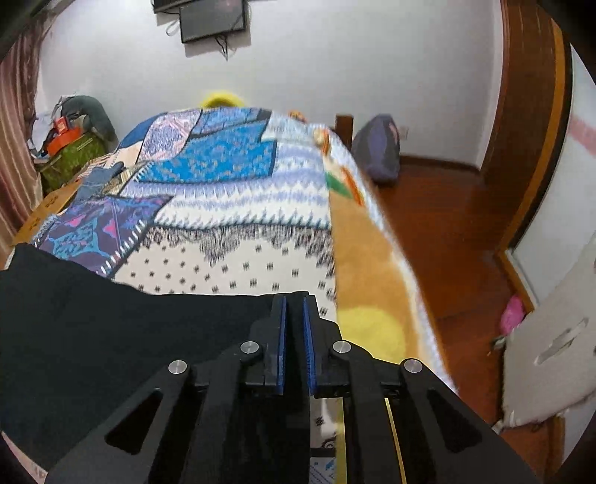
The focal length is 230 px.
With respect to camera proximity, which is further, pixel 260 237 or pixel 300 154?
pixel 300 154

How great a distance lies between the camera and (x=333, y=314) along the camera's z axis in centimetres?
19.1

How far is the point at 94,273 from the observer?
7.08 inches

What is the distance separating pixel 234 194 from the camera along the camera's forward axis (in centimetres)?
31.6

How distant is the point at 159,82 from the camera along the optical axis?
1039 millimetres

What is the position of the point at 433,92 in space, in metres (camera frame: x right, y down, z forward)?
(1.032, -1.122, 1.139)

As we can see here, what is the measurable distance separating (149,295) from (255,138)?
0.38 metres

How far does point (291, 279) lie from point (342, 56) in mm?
1497

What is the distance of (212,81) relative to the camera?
1.11m

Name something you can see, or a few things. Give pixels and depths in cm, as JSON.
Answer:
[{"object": "patchwork-patterned bedspread", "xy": [231, 209], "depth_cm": 28.8}, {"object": "purple backpack", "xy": [378, 149], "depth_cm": 122.0}, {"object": "wooden floor", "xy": [447, 231], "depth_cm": 104.4}]

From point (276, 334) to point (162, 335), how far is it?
4.74 inches

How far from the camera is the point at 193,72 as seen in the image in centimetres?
104.4

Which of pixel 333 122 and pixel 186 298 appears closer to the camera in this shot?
pixel 186 298

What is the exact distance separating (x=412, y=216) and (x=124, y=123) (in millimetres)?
2050

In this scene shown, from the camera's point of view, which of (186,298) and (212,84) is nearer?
(186,298)

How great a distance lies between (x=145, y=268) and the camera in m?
0.22

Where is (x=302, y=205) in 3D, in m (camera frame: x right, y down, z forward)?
(0.014, -0.052, 0.278)

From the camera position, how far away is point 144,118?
3.939ft
